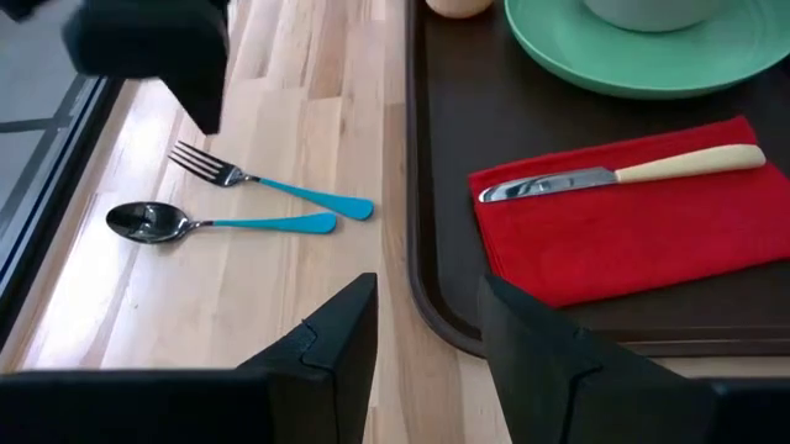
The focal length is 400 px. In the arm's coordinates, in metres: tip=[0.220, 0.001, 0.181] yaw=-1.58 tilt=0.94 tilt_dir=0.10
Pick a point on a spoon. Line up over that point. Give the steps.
Spoon: pixel (149, 222)
Going straight down, the gripper lands at: (457, 405)
Offset right in the picture ≈ -0.250 m
Offset up in the picture ≈ 0.147 m
Picture right, in the arm's axes = (cos(yaw), sin(yaw)) = (cos(-1.58), sin(-1.58)) = (-0.009, -1.000)
Picture up, in the arm's axes = (-sin(yaw), cos(yaw)) = (1.000, -0.009)
Move = offset right × picture right + offset up × picture up = -0.250 × (-0.009, -1.000) + 0.147 × (1.000, -0.009) = (0.149, 0.249) m
Target = tip + move = (0.220, 0.001) + (0.149, 0.249) = (0.369, 0.250) m
Distance to move = √(0.149² + 0.249²) = 0.290 m
Lined up already (within 0.02 m)? 0.290 ≥ 0.02, so no
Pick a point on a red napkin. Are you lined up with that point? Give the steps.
Red napkin: pixel (594, 244)
Going straight down, the gripper lands at: (457, 405)
Offset right in the picture ≈ 0.106 m
Offset up in the picture ≈ 0.102 m
Picture right, in the arm's axes = (cos(yaw), sin(yaw)) = (cos(-1.58), sin(-1.58)) = (-0.009, -1.000)
Picture up, in the arm's axes = (-sin(yaw), cos(yaw)) = (1.000, -0.009)
Move = offset right × picture right + offset up × picture up = 0.106 × (-0.009, -1.000) + 0.102 × (1.000, -0.009) = (0.101, -0.107) m
Target = tip + move = (0.220, 0.001) + (0.101, -0.107) = (0.321, -0.106) m
Distance to move = √(0.101² + (-0.107)²) = 0.147 m
Lined up (within 0.02 m)? 0.147 ≥ 0.02, so no
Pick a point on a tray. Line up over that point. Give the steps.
Tray: pixel (498, 112)
Going straight down, the gripper lands at: (457, 405)
Offset right in the picture ≈ 0.058 m
Offset up in the picture ≈ 0.246 m
Picture right, in the arm's axes = (cos(yaw), sin(yaw)) = (cos(-1.58), sin(-1.58)) = (-0.009, -1.000)
Picture up, in the arm's axes = (-sin(yaw), cos(yaw)) = (1.000, -0.009)
Move = offset right × picture right + offset up × picture up = 0.058 × (-0.009, -1.000) + 0.246 × (1.000, -0.009) = (0.245, -0.060) m
Target = tip + move = (0.220, 0.001) + (0.245, -0.060) = (0.465, -0.059) m
Distance to move = √(0.245² + (-0.060)²) = 0.252 m
Lined up already (within 0.02 m)? 0.252 ≥ 0.02, so no
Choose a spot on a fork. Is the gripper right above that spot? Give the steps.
Fork: pixel (220, 173)
Going straight down, the gripper lands at: (457, 405)
Offset right in the picture ≈ -0.206 m
Offset up in the picture ≈ 0.205 m
Picture right, in the arm's axes = (cos(yaw), sin(yaw)) = (cos(-1.58), sin(-1.58)) = (-0.009, -1.000)
Picture up, in the arm's axes = (-sin(yaw), cos(yaw)) = (1.000, -0.009)
Move = offset right × picture right + offset up × picture up = -0.206 × (-0.009, -1.000) + 0.205 × (1.000, -0.009) = (0.207, 0.204) m
Target = tip + move = (0.220, 0.001) + (0.207, 0.204) = (0.427, 0.205) m
Distance to move = √(0.207² + 0.204²) = 0.291 m
Lined up (within 0.02 m)? 0.291 ≥ 0.02, so no
